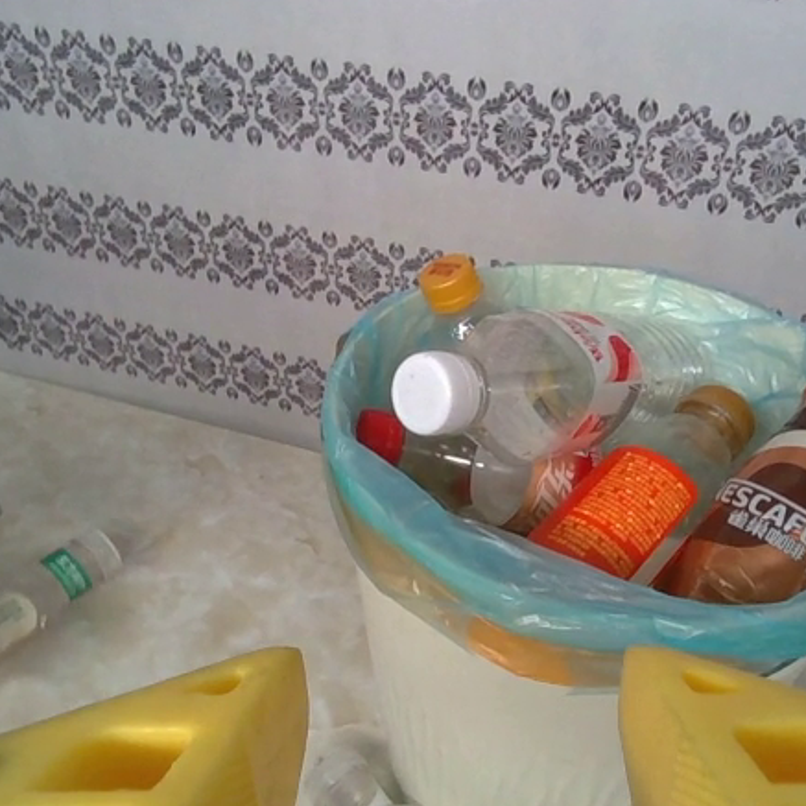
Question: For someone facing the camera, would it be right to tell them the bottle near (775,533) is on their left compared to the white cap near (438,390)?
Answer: Yes

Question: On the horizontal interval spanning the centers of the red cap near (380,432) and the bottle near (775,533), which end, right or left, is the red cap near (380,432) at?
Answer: Left

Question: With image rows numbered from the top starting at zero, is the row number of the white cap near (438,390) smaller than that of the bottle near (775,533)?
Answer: Yes

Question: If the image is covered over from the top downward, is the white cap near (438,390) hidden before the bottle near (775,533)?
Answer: Yes

